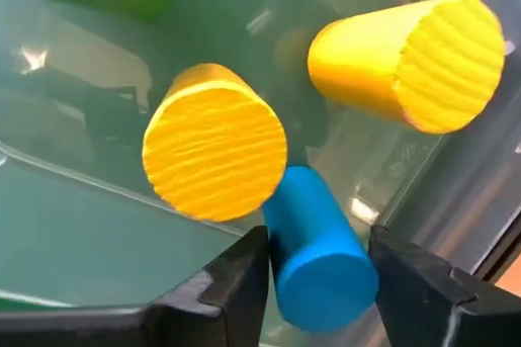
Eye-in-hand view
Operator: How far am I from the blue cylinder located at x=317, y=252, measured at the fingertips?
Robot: Roughly 0.025 m.
